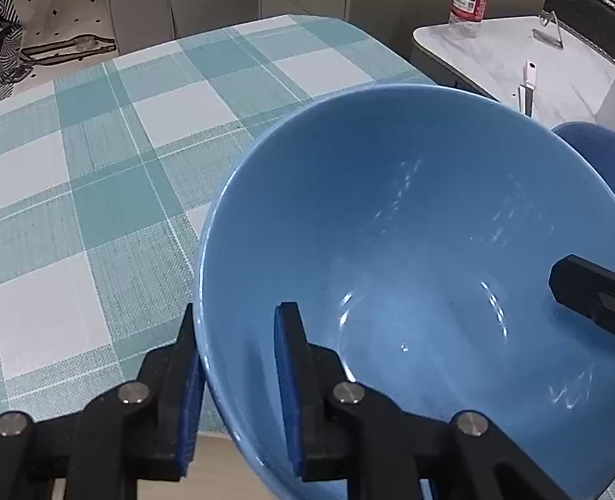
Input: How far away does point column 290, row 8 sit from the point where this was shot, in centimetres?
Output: 83.6 centimetres.
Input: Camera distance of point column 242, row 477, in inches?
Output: 6.4 inches or so.
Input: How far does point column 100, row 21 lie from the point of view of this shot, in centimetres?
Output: Its depth is about 136.7 centimetres.
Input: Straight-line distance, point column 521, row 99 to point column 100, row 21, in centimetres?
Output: It's about 164.8 centimetres.
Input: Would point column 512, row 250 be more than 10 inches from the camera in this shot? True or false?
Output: false
